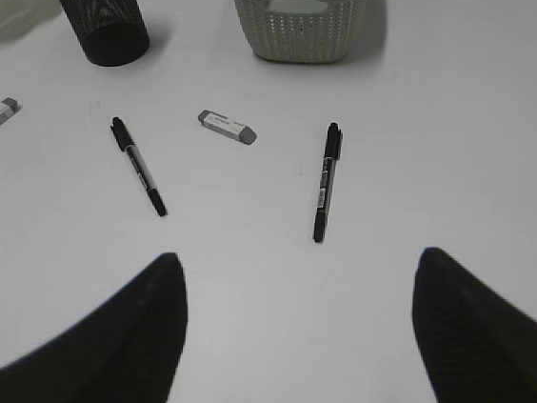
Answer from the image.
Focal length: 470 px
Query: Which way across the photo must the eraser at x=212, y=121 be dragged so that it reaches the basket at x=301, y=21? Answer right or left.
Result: Right.
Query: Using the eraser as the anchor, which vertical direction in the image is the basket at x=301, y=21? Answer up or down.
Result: Up.
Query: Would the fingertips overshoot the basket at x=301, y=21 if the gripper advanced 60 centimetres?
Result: Yes.
